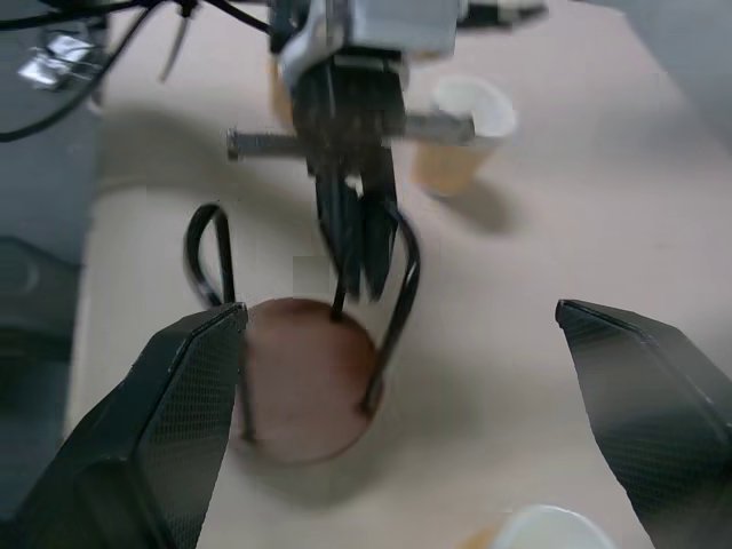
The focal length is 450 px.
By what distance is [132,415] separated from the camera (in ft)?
0.200

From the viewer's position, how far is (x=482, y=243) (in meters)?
0.406

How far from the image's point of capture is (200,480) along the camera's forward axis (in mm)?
73

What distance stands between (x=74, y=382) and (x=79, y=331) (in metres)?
0.033

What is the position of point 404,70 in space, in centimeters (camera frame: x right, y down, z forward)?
(1.9, -8.8, 19.4)

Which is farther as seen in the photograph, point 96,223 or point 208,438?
point 96,223

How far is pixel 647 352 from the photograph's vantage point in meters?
0.073

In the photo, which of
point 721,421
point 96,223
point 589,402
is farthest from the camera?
point 96,223

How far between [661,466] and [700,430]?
0.034ft

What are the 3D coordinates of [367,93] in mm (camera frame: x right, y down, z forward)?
(3, -74, 185)

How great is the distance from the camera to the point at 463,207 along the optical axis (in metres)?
0.424

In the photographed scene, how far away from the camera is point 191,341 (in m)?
0.076

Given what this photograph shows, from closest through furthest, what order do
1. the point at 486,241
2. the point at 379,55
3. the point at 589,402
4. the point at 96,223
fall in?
the point at 589,402, the point at 379,55, the point at 96,223, the point at 486,241

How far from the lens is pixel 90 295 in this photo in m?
0.291

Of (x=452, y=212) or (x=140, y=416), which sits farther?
(x=452, y=212)

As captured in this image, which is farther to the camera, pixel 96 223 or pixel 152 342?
pixel 96 223

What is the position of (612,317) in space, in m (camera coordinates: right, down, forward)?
(0.047, 0.008, 0.084)

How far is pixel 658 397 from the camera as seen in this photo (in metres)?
0.070

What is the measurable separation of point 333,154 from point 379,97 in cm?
3.0

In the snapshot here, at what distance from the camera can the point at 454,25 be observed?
147mm

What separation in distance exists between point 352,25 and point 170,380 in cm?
12.1

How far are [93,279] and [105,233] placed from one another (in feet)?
0.122
